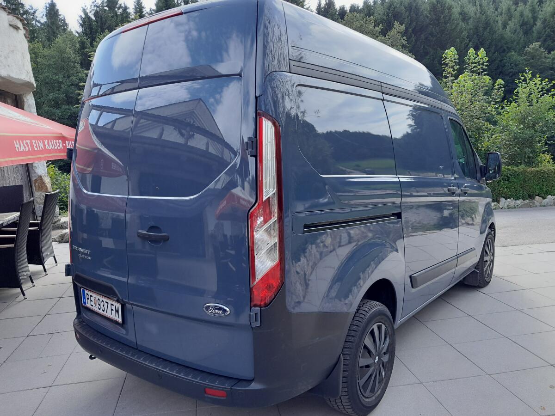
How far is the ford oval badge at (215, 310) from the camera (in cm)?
186.0
